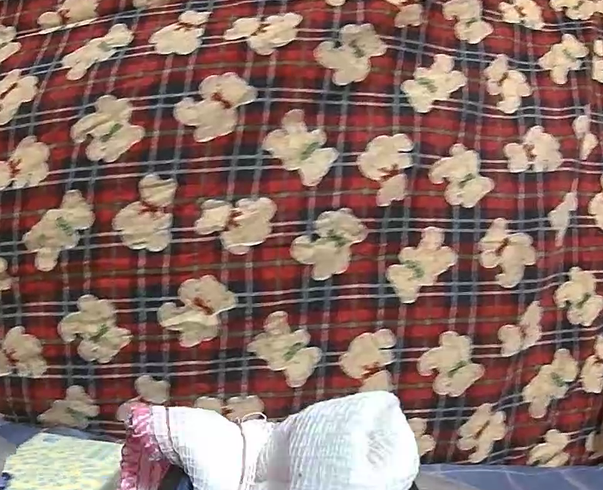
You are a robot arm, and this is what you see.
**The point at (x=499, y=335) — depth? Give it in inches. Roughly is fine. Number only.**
19

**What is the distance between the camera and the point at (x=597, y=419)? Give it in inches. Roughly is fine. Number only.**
19

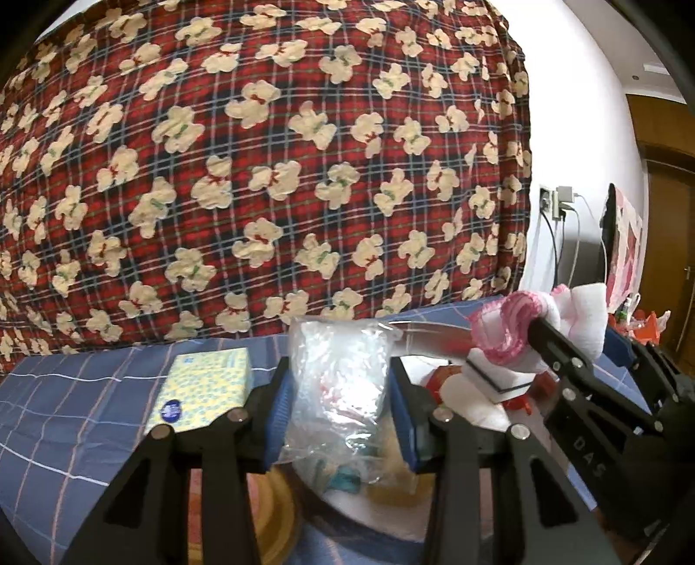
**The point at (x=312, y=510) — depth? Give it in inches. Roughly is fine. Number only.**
5

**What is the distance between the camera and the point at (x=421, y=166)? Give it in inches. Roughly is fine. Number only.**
16

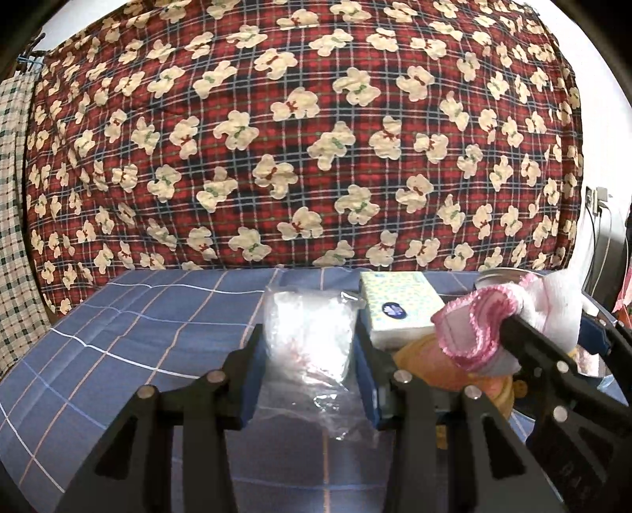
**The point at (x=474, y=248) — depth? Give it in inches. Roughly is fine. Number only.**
17

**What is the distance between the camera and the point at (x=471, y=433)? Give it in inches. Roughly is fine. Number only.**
2

